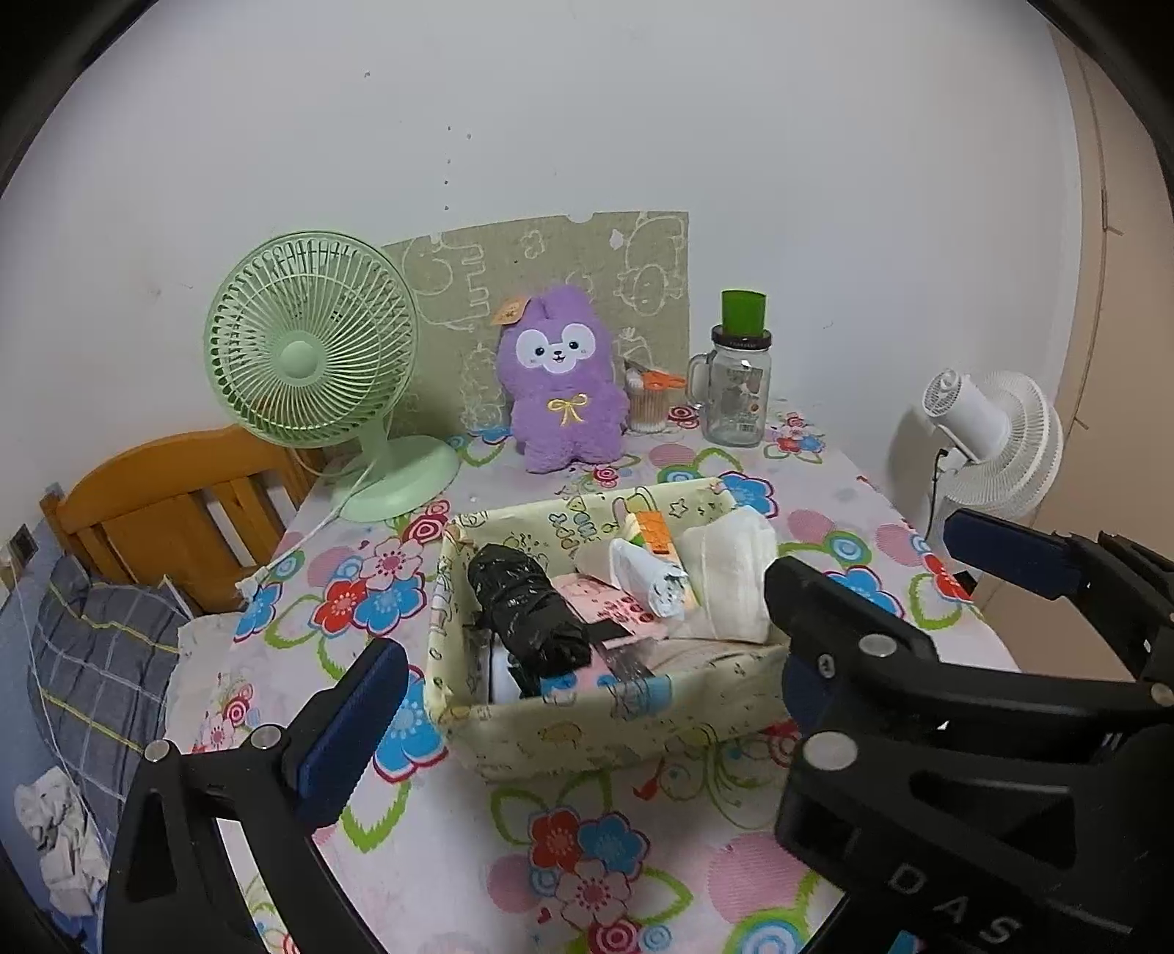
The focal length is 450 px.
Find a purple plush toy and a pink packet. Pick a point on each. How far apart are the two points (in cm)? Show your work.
Purple plush toy: at (562, 382), depth ≈ 48.5 cm
Pink packet: at (624, 606), depth ≈ 26.1 cm
Offset across the image ≈ 20.6 cm
Depth offset = 48.5 - 26.1 = 22.4 cm
Total distance = √(offset across the image² + depth offset²) = √(20.6² + 22.4²) = 30.4 cm
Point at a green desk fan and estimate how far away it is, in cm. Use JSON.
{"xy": [309, 342], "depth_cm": 31.0}
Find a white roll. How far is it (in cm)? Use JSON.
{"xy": [654, 580], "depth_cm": 23.0}
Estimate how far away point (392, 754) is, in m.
0.257
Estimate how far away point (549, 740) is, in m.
0.197
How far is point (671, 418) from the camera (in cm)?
60.9
